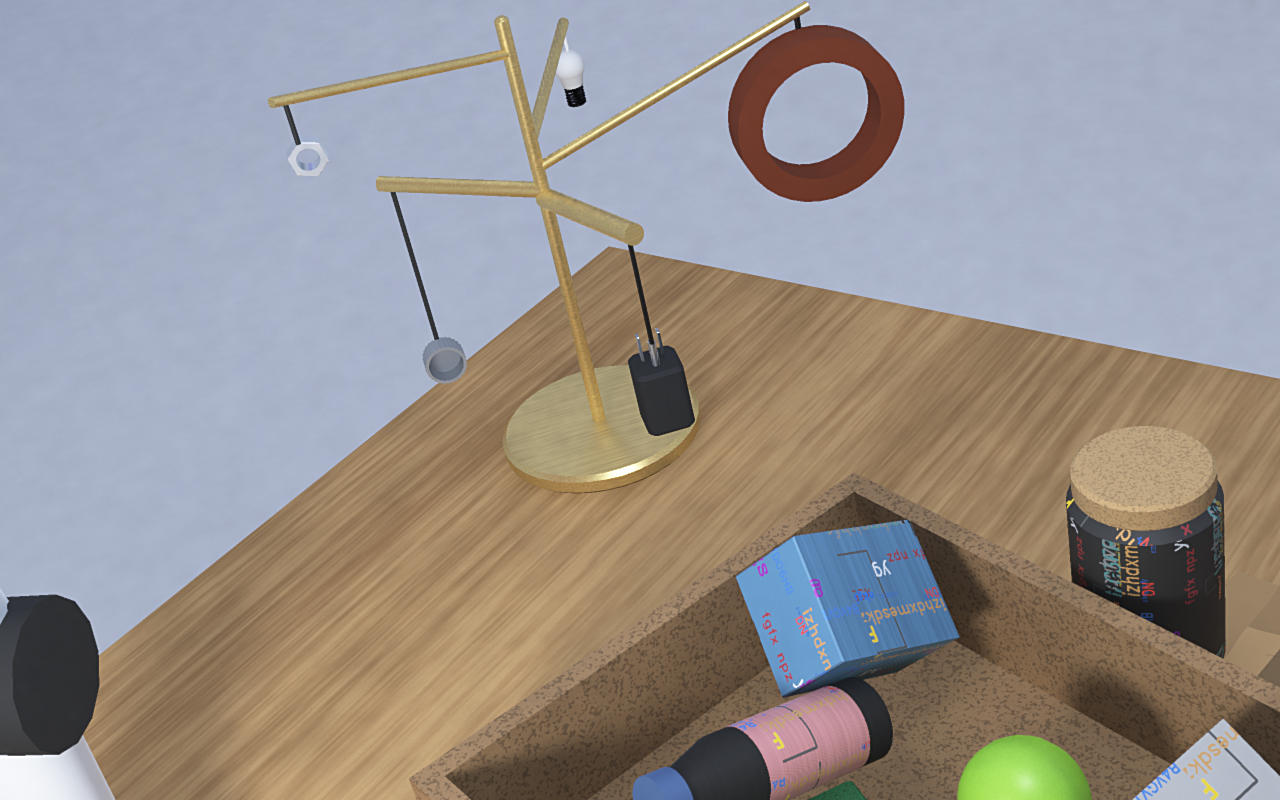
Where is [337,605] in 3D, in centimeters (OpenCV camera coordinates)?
(-18.7, 12.7, 108.8)

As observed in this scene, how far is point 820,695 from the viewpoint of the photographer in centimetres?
84.2

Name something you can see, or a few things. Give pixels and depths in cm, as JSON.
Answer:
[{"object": "cap", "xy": [444, 360], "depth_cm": 120.3}]

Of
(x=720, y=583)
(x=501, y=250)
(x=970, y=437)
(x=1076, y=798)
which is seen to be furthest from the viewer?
(x=501, y=250)

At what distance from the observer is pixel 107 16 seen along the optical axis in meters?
4.133

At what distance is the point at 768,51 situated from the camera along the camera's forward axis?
106.6 centimetres

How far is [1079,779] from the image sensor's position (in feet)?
2.578

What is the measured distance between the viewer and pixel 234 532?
2253 mm

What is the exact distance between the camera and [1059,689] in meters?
0.896

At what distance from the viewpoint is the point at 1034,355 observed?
3.838ft

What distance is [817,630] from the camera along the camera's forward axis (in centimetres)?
83.3

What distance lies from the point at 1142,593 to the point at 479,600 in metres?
0.402

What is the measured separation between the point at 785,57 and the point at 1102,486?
13.76 inches

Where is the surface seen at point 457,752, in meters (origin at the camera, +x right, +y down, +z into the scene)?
(-0.088, 0.170, 0.849)

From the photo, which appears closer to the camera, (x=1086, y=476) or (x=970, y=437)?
(x=1086, y=476)

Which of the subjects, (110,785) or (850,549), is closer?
(850,549)

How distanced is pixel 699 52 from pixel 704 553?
7.647ft

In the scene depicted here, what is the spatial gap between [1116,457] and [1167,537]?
5.0 centimetres
